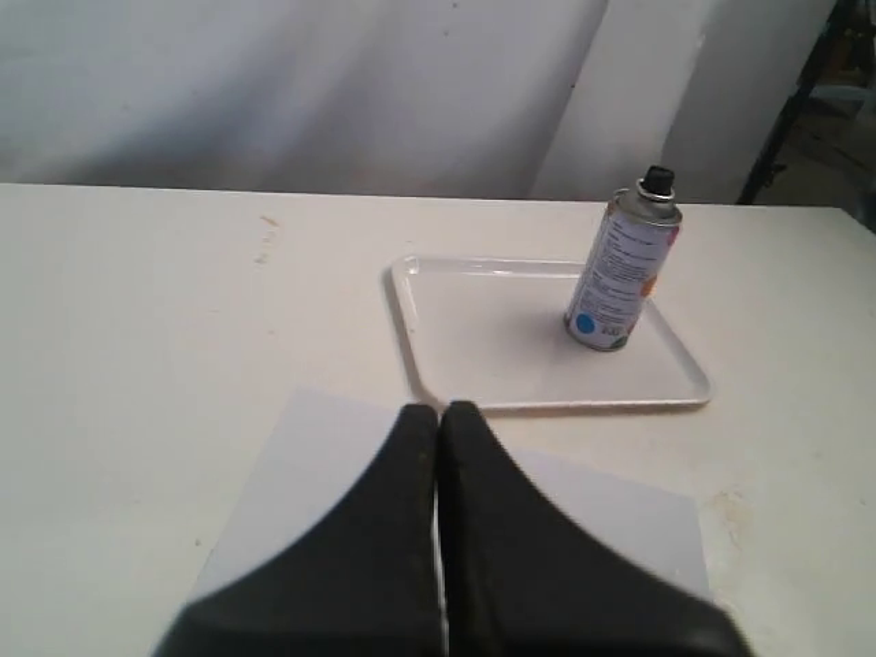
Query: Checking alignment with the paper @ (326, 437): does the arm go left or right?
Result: Left.
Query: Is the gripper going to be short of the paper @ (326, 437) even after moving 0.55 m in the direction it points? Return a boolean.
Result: False
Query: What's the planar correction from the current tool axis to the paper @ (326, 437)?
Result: 0.077 m left and 0.183 m down.
